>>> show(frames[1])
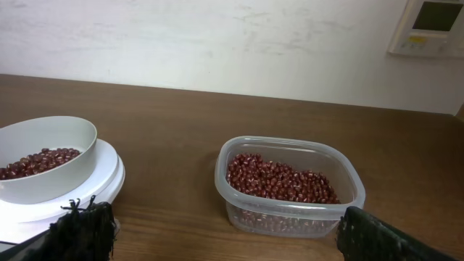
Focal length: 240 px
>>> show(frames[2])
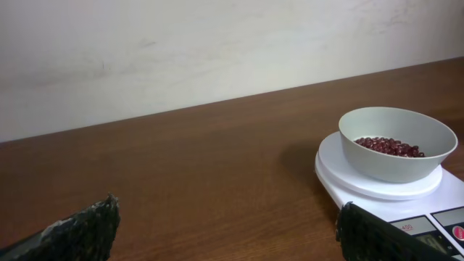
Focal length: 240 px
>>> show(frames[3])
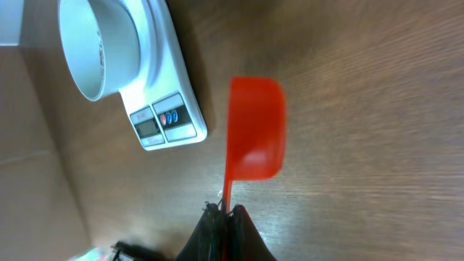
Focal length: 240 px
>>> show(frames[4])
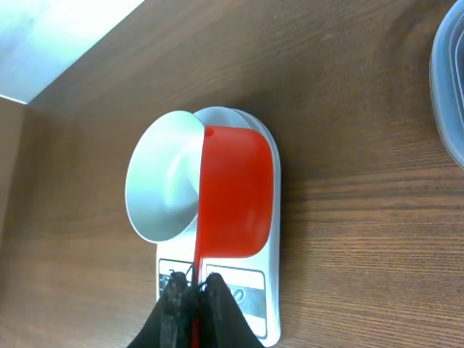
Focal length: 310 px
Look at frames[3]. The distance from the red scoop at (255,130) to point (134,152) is 390 mm.
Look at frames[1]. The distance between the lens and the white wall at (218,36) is 554 mm.
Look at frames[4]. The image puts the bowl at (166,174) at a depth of 336 mm.
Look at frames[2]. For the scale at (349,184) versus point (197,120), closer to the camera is the scale at (349,184).
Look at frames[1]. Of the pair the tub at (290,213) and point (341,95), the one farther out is point (341,95).
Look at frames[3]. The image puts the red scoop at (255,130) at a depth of 98 mm.
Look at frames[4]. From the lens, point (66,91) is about 716 mm away.
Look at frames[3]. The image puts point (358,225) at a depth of 191 mm.
